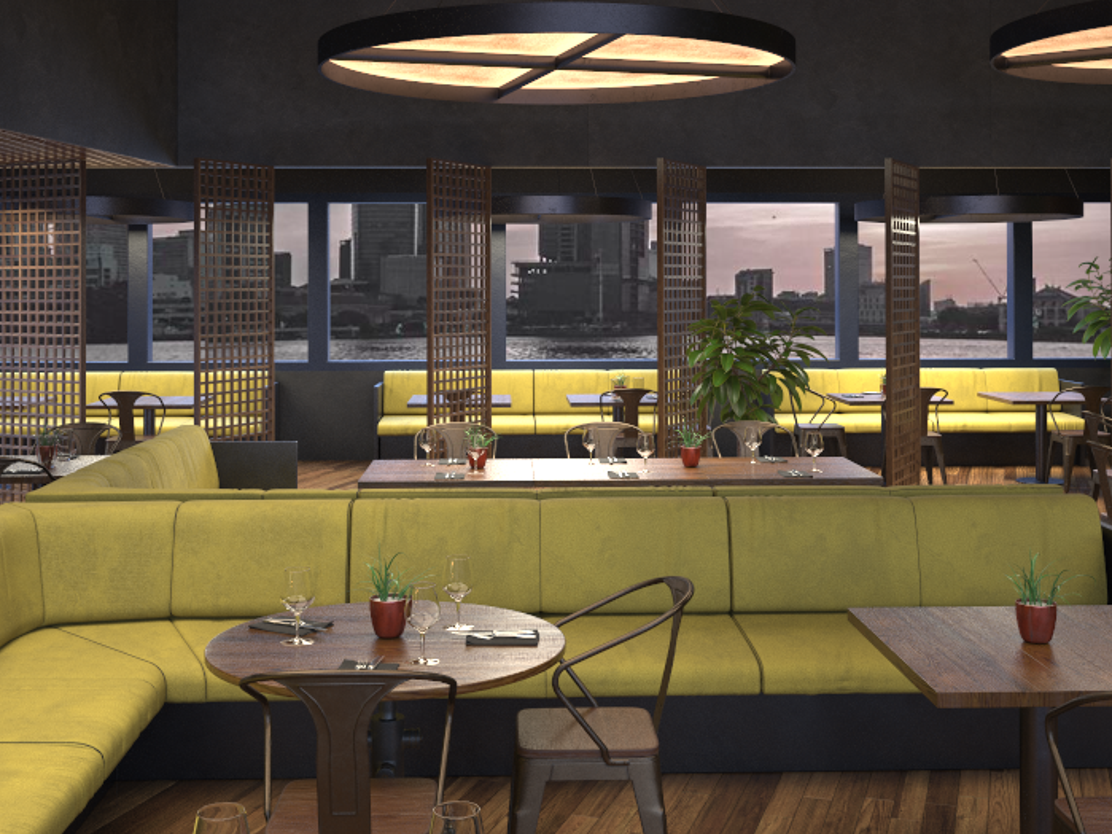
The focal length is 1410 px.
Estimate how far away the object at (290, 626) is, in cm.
414.4
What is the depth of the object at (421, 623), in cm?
376.3
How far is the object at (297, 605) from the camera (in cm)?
397.4
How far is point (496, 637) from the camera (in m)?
4.00
